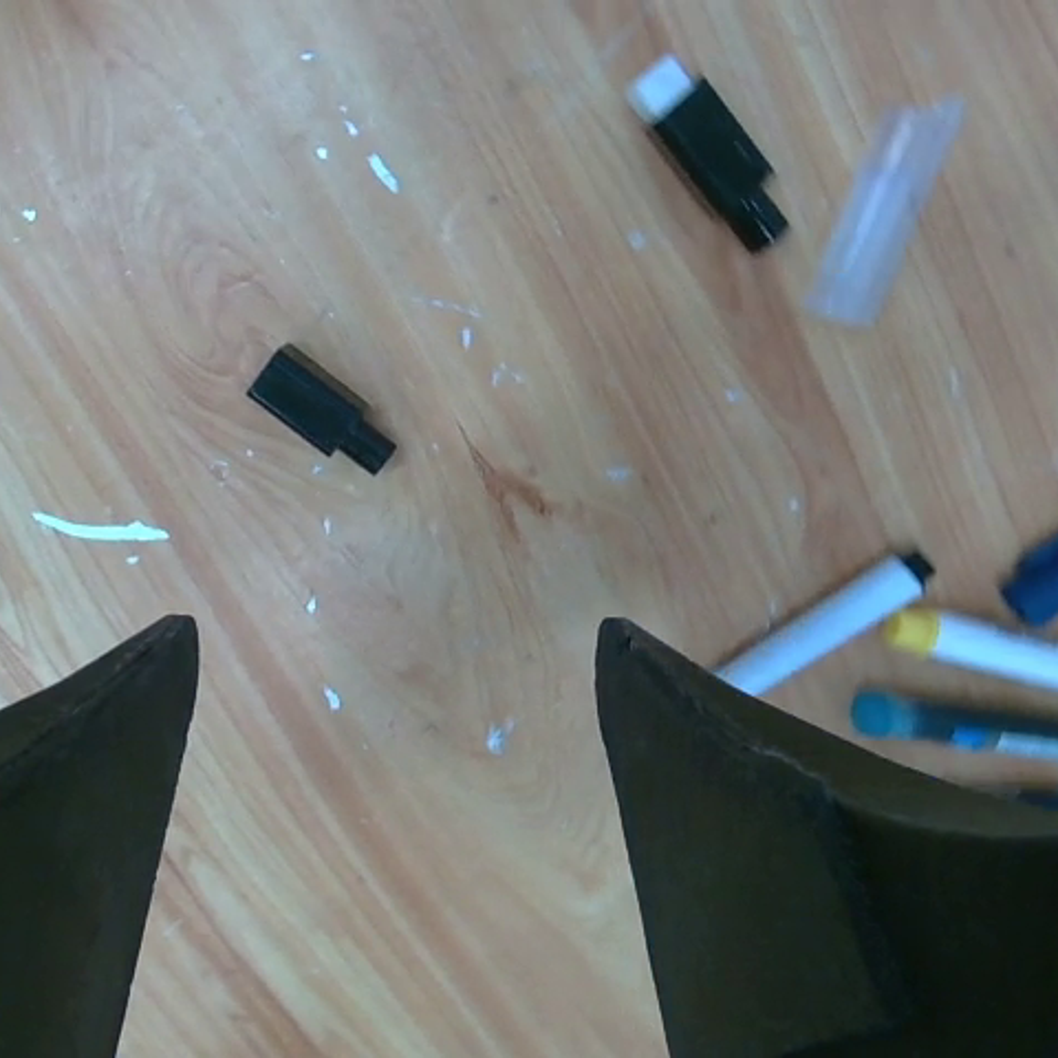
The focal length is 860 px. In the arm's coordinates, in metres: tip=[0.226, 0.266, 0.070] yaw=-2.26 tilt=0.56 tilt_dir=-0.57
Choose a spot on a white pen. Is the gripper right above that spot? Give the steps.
White pen: pixel (944, 638)
Spot straight below the gripper: (391, 534)
Offset right in the image ~ 0.125 m
Offset up in the image ~ -0.016 m
Image right, in the arm's axes = (cos(yaw), sin(yaw)) = (cos(-2.26), sin(-2.26)) = (-0.636, -0.772)
Image up, in the arm's axes = (-sin(yaw), cos(yaw)) = (0.772, -0.636)
Move = offset right * image right + offset up * image up = 0.125 * (-0.636, -0.772) + (-0.016) * (0.772, -0.636) = (-0.092, -0.086) m
Target = tip + move = (0.226, 0.266) + (-0.092, -0.086) = (0.134, 0.180) m
Length of the move = sqrt((-0.092)**2 + (-0.086)**2) = 0.126 m
Lined up (within 0.02 m)? 0.126 >= 0.02, so no
